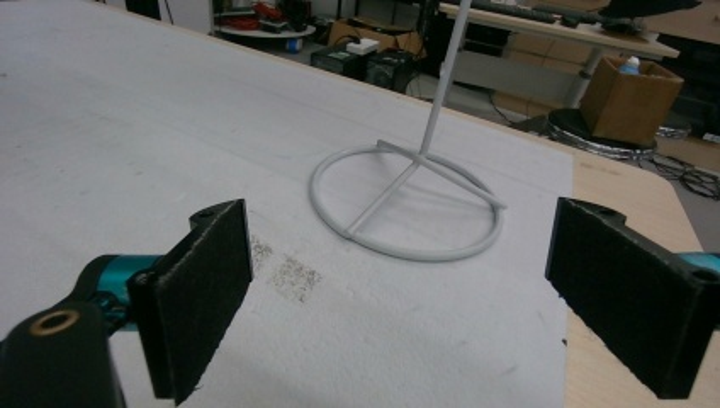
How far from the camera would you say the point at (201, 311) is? Around 72 millimeters.
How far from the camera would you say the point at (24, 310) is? Around 153 millimeters.
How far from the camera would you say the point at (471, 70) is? Around 1768 millimeters.
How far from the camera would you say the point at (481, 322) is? Around 181 millimeters.
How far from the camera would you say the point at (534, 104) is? Around 2233 millimeters.
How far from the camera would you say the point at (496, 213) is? Around 256 millimeters.
